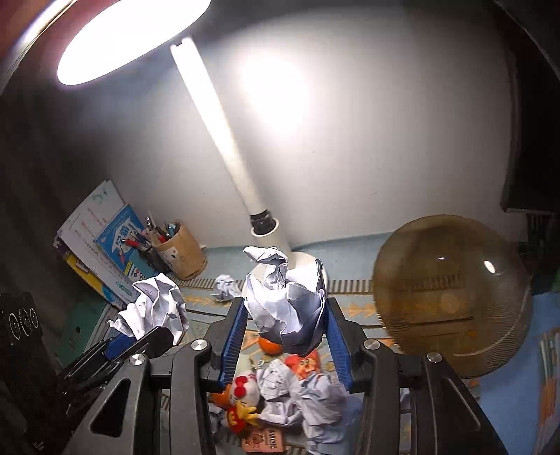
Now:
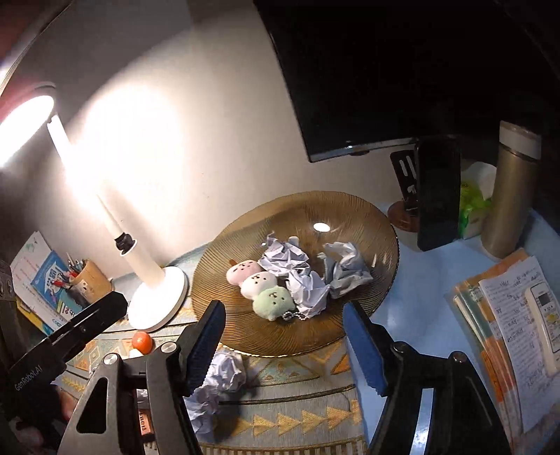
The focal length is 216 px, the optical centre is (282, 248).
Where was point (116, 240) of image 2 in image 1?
[253, 216]
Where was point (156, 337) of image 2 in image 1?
hidden
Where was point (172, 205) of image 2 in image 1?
[329, 190]
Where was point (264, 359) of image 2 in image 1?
hidden
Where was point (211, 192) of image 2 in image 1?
[380, 189]
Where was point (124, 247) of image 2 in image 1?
[261, 226]
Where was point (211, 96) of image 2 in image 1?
[416, 93]
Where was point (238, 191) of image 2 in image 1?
[407, 196]
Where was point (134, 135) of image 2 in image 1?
[305, 97]
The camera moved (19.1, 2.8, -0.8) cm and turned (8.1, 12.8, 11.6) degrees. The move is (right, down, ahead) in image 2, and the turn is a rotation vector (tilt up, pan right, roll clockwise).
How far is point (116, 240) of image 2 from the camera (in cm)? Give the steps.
Match in image 1: (253, 216)
Lens distortion: too large to triangulate
Depth ~ 31.5 cm
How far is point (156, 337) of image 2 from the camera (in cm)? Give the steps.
Match in image 1: hidden, so can't triangulate
Depth ~ 31.1 cm
